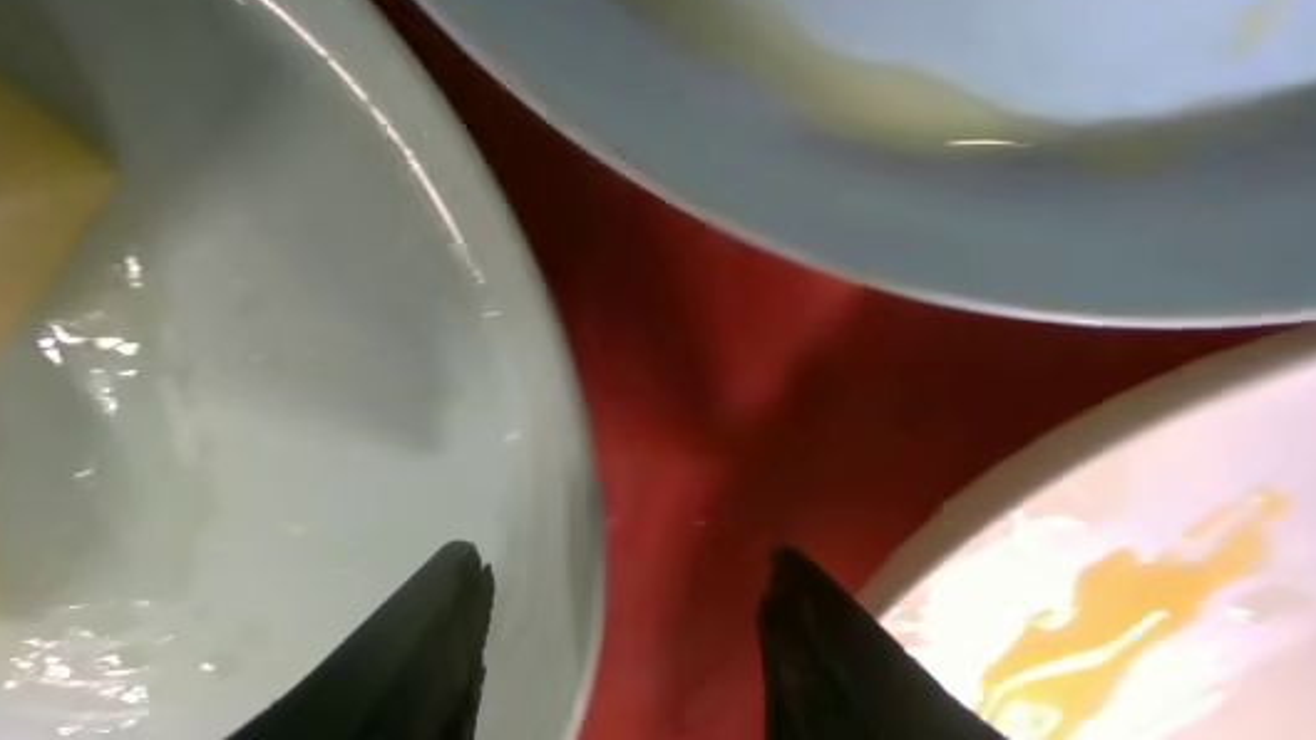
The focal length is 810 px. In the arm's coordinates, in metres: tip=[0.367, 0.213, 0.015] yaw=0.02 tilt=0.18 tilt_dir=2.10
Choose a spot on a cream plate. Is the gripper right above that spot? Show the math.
Cream plate: pixel (274, 408)
Spot straight below the gripper: (631, 494)
Gap right in the picture: about -0.052 m
Gap up in the picture: about 0.011 m
Picture right, in the arm's axes = (cos(yaw), sin(yaw)) = (cos(0.02), sin(0.02)) = (1.000, 0.020)
Picture up, in the arm's axes = (-sin(yaw), cos(yaw)) = (-0.020, 1.000)
Move = gap right * picture right + gap up * picture up = -0.052 * (1.000, 0.020) + 0.011 * (-0.020, 1.000) = (-0.052, 0.010) m
New position = tip + move = (0.367, 0.213) + (-0.052, 0.010) = (0.315, 0.223) m
Length of the move = sqrt((-0.052)^2 + 0.010^2) = 0.053 m
Lined up (within 0.02 m)? 0.053 >= 0.02, so no
